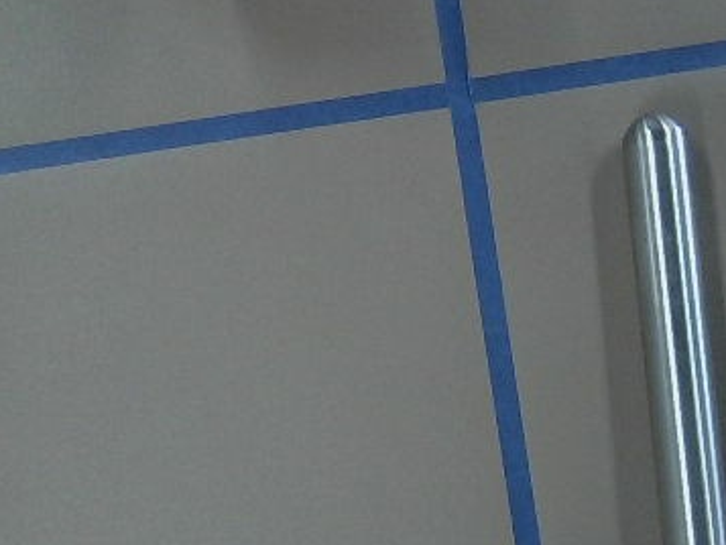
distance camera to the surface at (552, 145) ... 37 cm.
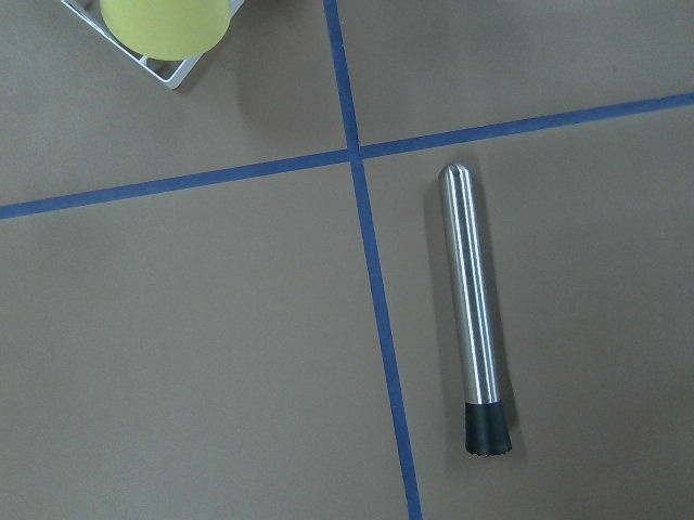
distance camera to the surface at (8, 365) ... 38 cm.
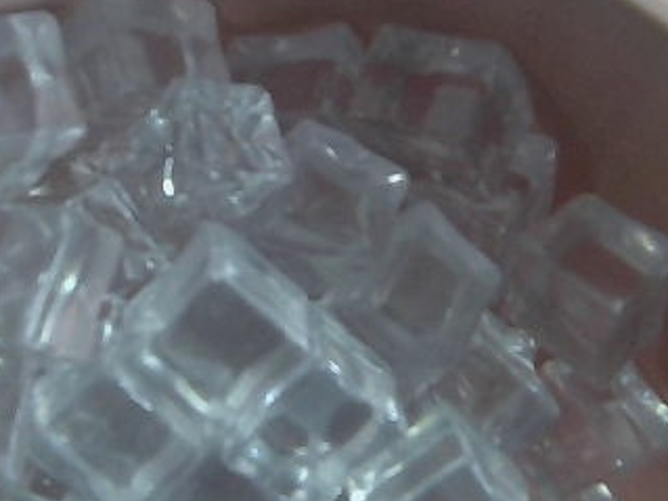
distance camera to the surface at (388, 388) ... 16 cm.
